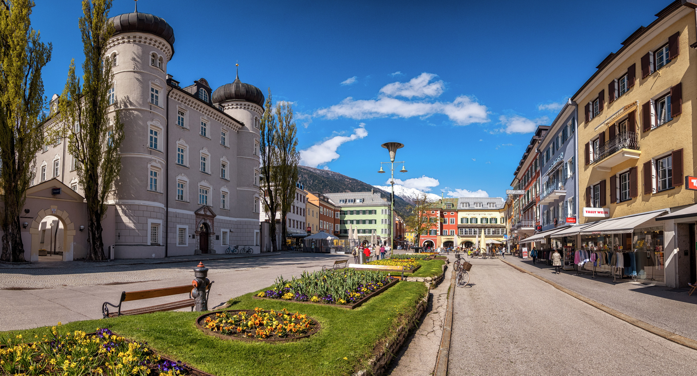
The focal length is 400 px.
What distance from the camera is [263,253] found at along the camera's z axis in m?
43.1

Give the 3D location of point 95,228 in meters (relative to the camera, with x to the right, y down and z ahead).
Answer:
(-16.25, 2.61, 25.73)

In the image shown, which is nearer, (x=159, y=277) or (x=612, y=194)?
(x=159, y=277)

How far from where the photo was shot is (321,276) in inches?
459

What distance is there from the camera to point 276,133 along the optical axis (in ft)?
161

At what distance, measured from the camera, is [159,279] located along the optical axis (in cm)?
1678

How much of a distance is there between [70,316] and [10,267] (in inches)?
588

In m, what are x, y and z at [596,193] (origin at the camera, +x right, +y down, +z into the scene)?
(14.73, 0.32, 23.78)

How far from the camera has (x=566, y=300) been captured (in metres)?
12.8

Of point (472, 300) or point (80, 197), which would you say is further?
point (80, 197)

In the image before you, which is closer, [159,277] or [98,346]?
[98,346]

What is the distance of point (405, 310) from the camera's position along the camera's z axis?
28.9 feet

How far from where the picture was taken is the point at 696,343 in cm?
733

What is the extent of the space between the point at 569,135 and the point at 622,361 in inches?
1044

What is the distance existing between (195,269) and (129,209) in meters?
24.0

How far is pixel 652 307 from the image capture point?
11211mm

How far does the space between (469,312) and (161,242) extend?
89.4 feet

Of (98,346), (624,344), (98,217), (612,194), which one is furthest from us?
(98,217)

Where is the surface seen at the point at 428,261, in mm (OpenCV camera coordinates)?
(5582, 5086, 27781)

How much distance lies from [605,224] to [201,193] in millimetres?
31794

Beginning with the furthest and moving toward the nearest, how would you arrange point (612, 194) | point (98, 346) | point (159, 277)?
1. point (612, 194)
2. point (159, 277)
3. point (98, 346)

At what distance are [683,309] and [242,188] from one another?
38.8m

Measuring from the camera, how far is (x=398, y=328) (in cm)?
738
